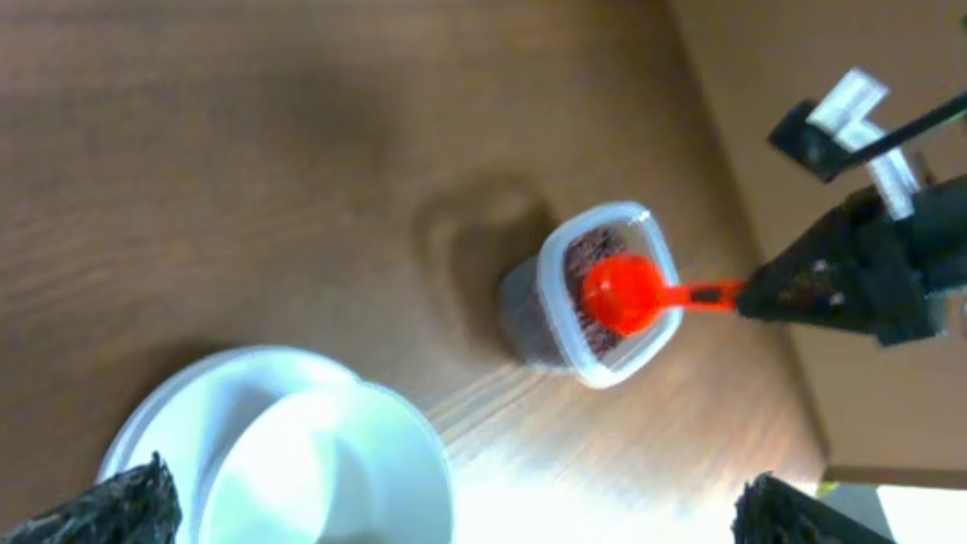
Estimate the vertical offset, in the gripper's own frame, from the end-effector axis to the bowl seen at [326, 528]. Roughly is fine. 16 cm down
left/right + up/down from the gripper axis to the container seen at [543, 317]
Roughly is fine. 5 cm right and 13 cm down
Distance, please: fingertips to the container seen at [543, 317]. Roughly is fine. about 33 cm
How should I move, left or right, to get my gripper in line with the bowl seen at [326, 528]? left
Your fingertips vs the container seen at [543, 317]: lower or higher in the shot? lower
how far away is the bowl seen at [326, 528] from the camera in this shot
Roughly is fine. about 29 cm
